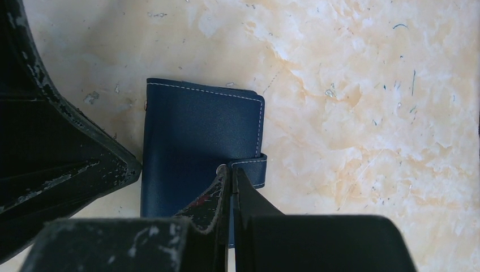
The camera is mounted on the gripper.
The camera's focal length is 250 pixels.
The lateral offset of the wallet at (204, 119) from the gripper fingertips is two centimetres left.
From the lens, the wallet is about sixteen centimetres away.
